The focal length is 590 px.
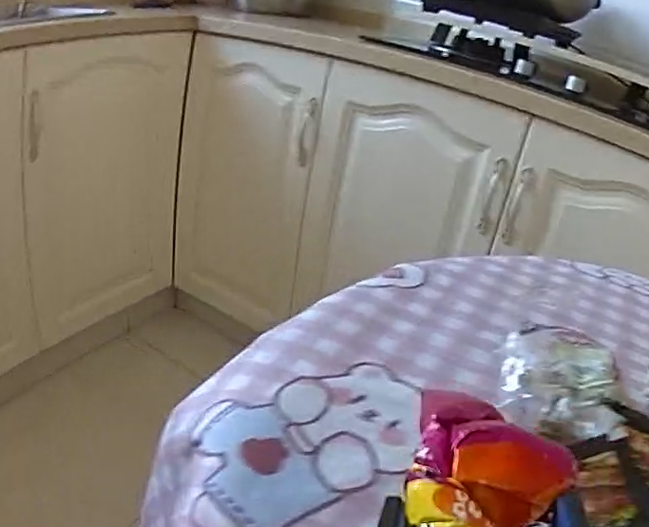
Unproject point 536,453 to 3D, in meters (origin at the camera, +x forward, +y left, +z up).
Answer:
(0.119, -0.046, -0.042)

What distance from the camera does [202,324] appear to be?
1.557 m

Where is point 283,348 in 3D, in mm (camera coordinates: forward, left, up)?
(305, 22, -44)

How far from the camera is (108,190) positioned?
4.148ft

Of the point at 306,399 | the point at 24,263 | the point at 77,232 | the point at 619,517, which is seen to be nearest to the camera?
the point at 619,517

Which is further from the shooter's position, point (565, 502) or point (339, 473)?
point (339, 473)

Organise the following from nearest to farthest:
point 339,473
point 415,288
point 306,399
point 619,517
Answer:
point 619,517 → point 339,473 → point 306,399 → point 415,288

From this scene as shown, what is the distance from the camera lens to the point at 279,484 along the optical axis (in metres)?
0.220

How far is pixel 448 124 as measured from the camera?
0.982 meters

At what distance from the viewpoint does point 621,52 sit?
48.63 inches

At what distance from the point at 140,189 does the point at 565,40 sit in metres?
1.008

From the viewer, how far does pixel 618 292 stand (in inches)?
16.72

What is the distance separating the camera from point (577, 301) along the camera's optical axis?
1.313 feet

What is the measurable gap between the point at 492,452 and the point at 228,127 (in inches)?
49.23

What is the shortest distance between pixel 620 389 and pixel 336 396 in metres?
0.171

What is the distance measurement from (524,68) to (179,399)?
997mm

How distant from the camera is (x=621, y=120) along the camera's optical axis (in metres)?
0.848

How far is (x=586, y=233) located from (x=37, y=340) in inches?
45.81

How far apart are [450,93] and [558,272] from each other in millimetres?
600

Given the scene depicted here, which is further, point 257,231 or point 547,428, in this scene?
point 257,231

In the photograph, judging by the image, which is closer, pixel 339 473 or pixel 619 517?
pixel 619 517

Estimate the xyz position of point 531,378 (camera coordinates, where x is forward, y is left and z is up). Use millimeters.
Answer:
(300, -112, -62)

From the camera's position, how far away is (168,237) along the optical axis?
1.491m
